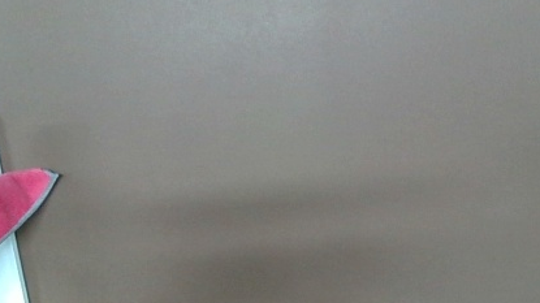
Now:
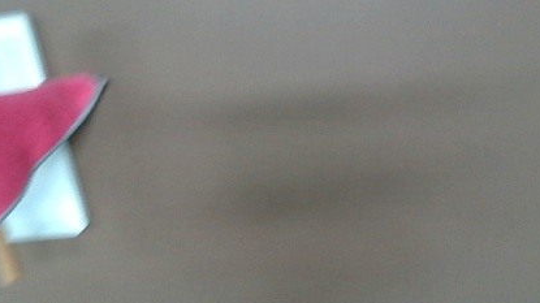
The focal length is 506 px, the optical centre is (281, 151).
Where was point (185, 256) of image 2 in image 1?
out of view
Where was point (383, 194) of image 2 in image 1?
[316, 276]
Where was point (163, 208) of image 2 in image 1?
[108, 296]
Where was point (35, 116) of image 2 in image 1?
out of view
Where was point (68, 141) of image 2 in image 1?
[16, 232]
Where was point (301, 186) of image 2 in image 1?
[240, 271]
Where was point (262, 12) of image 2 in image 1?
[204, 114]
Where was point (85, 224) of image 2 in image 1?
out of view
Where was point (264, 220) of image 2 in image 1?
out of view
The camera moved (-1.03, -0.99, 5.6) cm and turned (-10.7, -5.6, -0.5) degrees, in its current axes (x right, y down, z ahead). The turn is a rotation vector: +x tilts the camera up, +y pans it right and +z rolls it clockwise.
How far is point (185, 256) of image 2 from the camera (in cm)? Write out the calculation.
Same point in image 1: out of view, so can't triangulate
Depth ≈ 57.3 cm
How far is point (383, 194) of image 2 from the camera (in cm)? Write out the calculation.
Same point in image 1: (316, 276)
Lens distortion: small
With the camera's turn undone = (316, 276) rotated by (10.7, 5.6, 0.5) degrees = (364, 180)
Shift in x = 364 − 383 = -19 px
Pixels from centre = 364 − 281 = 83 px
Depth = (focal length × move right − pixels from centre × move ahead) / shift = (506 × (-1.03) − 83 × 5.6) / (-19) = (-521.18 − 464.8) / (-19) = -985.98 / (-19) = 51.9 cm
